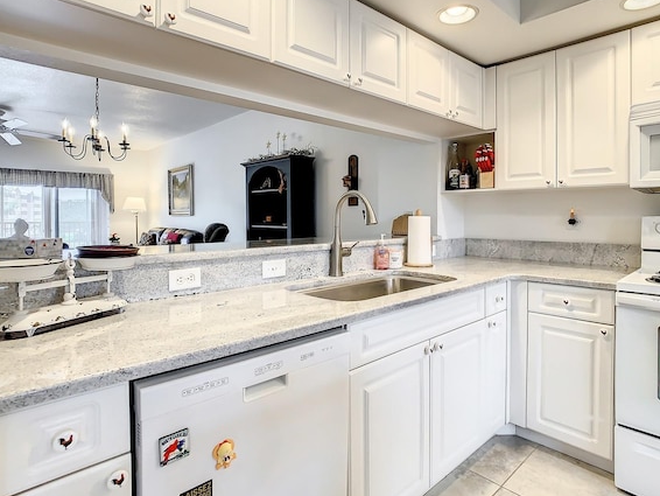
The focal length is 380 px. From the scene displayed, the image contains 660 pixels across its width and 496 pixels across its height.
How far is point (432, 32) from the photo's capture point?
6.40 ft

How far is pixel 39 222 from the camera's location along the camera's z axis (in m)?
2.96

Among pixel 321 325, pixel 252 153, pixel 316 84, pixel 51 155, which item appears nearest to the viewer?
pixel 321 325

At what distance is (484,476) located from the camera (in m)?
1.83

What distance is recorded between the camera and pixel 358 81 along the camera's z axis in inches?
65.3

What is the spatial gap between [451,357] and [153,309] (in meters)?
1.23

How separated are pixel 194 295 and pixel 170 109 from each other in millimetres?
3049

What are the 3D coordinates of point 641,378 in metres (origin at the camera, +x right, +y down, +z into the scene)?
(1.35, 0.57, 1.59)

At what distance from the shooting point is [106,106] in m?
3.71

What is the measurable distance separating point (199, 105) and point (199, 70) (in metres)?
2.62

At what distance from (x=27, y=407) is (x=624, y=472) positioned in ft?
7.28

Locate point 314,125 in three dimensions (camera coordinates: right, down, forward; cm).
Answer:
(-14, -116, 352)

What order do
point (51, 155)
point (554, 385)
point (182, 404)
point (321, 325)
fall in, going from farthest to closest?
point (51, 155) → point (554, 385) → point (321, 325) → point (182, 404)

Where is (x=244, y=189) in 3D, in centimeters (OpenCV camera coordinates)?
(-98, -68, 435)

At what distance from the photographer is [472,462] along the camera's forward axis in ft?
6.38

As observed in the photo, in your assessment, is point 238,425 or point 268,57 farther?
point 268,57

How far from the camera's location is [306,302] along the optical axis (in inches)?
55.2

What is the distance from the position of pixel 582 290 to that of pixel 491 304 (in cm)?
44

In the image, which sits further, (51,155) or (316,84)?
(51,155)

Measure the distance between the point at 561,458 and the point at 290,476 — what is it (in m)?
1.63

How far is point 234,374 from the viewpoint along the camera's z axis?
0.97m

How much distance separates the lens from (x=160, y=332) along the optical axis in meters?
1.05

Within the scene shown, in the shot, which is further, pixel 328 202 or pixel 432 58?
pixel 328 202
